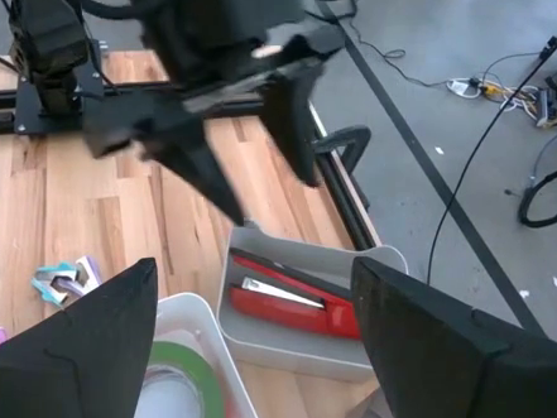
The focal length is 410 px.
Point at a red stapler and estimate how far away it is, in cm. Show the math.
Pixel: (287, 297)
Edge pixels: (284, 323), (302, 272)
Apparent span = sqrt((302 - 284)^2 + (323 - 272)^2) = 54 px
Actual span: about 5.9 cm
Depth = focal length * actual span / apparent span = 410 * 5.9 / 54 = 44.8 cm
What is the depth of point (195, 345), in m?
0.43
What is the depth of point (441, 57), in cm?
240.5
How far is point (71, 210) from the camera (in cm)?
52.5
